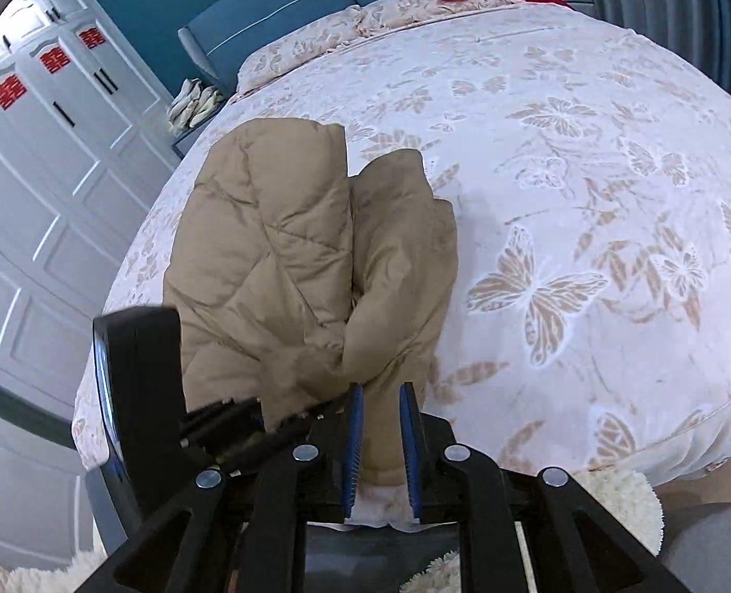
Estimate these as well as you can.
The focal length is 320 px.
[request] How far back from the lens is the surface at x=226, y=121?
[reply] 1.074 m
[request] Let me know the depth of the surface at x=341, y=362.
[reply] 0.196 m
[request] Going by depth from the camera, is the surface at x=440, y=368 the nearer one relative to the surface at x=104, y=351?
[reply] No
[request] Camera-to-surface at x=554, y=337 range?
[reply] 0.218 m
